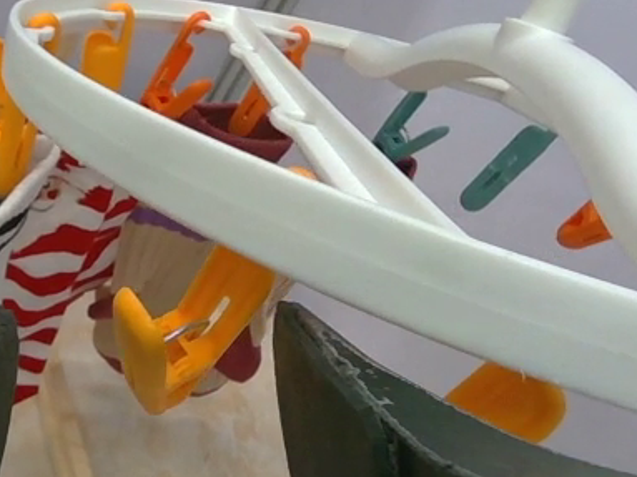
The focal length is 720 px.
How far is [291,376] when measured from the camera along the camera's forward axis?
0.441ft

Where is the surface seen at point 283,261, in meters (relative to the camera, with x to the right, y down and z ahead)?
(-0.006, 0.004, 0.124)

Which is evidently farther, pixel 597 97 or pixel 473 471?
pixel 597 97

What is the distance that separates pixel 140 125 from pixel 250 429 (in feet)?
1.957

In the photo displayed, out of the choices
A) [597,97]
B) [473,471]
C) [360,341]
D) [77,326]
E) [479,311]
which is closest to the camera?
[473,471]

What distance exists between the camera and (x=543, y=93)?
22.0 cm

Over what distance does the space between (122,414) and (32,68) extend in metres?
0.513

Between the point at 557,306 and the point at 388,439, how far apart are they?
3.5 centimetres

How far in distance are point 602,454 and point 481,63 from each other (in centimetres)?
38.8

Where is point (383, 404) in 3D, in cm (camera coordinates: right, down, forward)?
(0.8, 2.1, 9.6)

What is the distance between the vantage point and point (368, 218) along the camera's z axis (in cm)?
11.6

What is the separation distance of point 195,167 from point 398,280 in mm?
43

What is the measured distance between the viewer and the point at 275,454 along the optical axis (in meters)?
0.696

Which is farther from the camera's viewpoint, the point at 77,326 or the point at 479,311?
the point at 77,326

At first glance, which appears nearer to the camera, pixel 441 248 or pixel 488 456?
pixel 488 456

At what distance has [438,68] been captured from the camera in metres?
0.282

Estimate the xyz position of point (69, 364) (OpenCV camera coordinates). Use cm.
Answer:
(-22.5, 11.5, 62.5)

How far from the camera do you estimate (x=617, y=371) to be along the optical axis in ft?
0.351

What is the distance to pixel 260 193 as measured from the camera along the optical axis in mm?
125

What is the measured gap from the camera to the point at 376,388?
0.338 feet

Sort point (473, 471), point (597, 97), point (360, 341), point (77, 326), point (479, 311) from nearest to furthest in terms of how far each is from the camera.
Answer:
point (473, 471), point (479, 311), point (597, 97), point (77, 326), point (360, 341)

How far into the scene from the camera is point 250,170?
0.413ft
